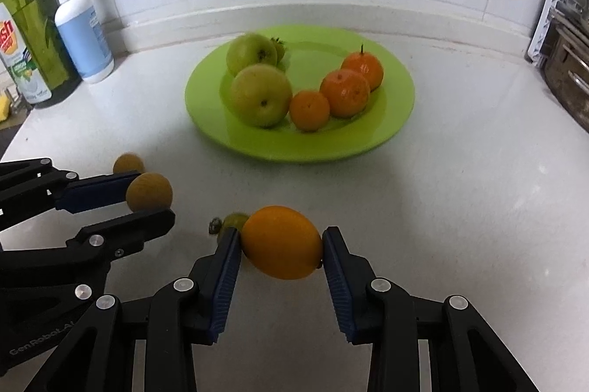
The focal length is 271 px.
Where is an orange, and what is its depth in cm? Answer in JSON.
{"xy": [281, 242], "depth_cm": 11.1}
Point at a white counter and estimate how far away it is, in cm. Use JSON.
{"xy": [475, 167], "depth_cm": 19.4}
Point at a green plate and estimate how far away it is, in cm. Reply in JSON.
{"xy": [390, 124], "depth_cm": 20.3}
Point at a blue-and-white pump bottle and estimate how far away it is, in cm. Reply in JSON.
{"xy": [81, 36], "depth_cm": 26.2}
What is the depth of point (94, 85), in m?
0.321
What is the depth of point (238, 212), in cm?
18.5
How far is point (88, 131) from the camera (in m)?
0.255
